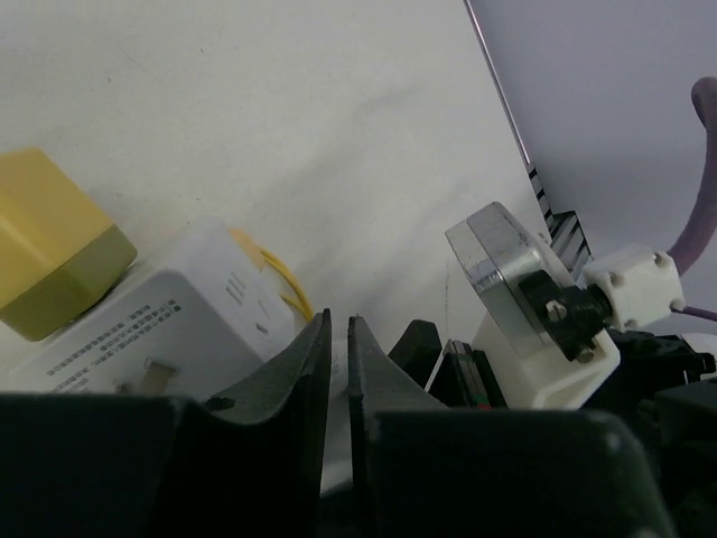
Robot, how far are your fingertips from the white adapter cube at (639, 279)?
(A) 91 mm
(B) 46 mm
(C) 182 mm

A

